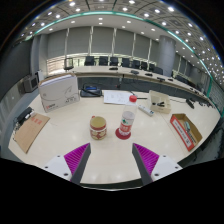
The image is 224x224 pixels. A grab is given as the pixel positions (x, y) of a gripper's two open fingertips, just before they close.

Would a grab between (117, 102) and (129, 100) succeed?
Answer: No

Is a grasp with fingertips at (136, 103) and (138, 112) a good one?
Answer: No

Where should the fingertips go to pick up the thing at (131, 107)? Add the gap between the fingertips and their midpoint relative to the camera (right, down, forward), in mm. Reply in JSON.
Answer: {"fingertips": [[123, 101], [140, 103]], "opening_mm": 79, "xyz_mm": [85, -37, 372]}

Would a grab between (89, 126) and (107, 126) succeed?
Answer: Yes

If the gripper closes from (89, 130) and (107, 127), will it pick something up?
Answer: Yes

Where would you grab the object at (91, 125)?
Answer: [[89, 126], [107, 126]]

